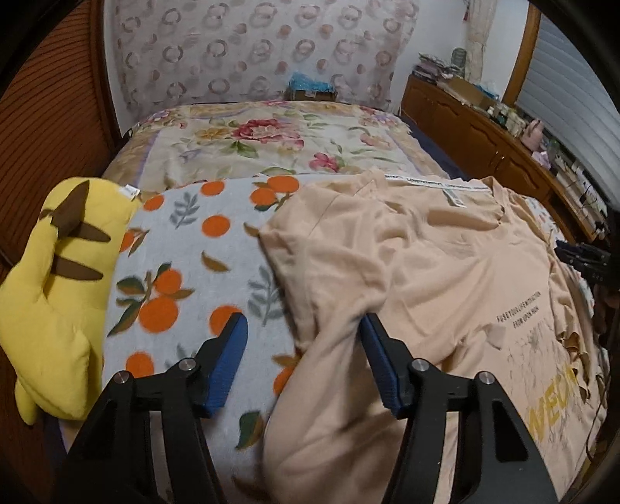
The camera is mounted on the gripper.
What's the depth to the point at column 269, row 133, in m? The point at column 269, row 133 lies at roughly 0.794 meters from the camera.
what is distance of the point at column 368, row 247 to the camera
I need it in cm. The depth of the point at column 368, row 247 is 15.1 centimeters.
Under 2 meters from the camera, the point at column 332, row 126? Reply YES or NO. YES
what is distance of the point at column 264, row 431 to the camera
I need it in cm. The z-distance from the camera to the point at column 264, row 431 is 9.6 centimeters.
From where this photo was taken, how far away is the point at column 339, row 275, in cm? The camera sees the point at column 339, row 275 at a depth of 13.4 centimeters.
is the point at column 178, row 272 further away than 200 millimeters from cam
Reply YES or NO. NO
